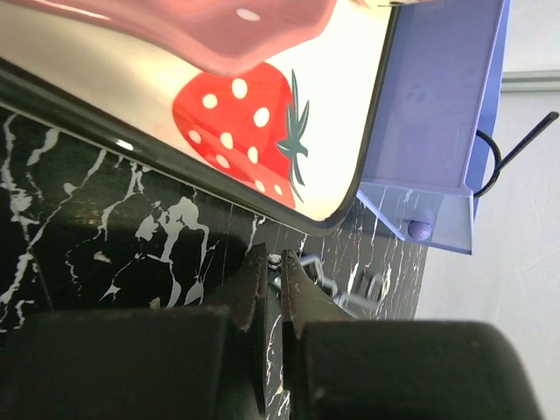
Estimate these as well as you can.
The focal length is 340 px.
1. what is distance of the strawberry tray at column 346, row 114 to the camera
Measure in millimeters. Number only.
189
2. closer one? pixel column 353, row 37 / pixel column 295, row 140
pixel column 295, row 140
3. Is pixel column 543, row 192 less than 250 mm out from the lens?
No.
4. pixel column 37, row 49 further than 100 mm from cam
No.
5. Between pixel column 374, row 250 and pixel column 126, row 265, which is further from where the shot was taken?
pixel column 374, row 250
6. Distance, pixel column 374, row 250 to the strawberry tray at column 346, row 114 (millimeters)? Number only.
164
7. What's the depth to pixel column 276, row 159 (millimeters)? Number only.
148
